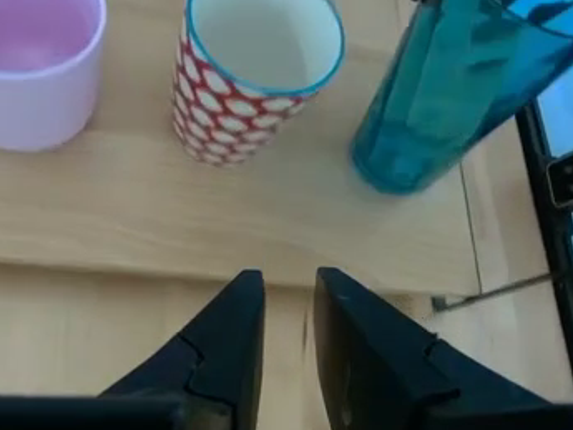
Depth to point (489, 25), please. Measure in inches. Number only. 10.1
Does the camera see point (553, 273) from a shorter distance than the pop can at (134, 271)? Not in frame.
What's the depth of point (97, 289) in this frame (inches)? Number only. 13.2
